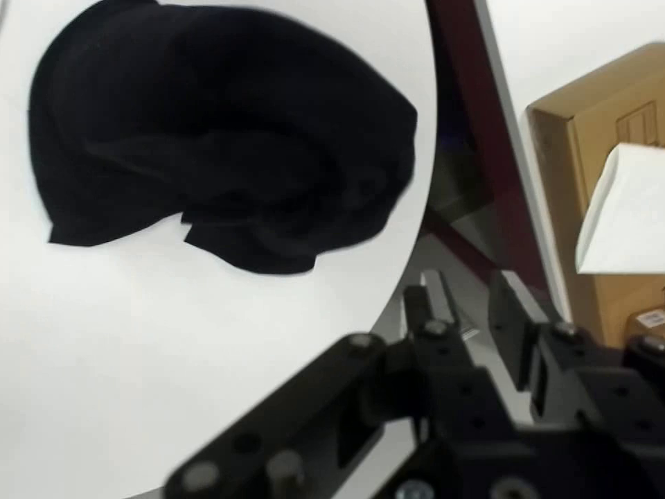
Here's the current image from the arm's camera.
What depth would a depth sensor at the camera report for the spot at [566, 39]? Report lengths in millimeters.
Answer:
Roughly 576 mm
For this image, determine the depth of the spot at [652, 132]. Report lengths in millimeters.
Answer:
Roughly 566 mm
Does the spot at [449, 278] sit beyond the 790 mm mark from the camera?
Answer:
Yes
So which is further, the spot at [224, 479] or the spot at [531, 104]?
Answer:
The spot at [531, 104]
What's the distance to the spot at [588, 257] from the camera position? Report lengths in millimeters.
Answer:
Roughly 616 mm
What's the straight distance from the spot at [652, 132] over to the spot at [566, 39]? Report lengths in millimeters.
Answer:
Roughly 148 mm
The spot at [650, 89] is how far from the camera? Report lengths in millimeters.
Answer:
Roughly 543 mm
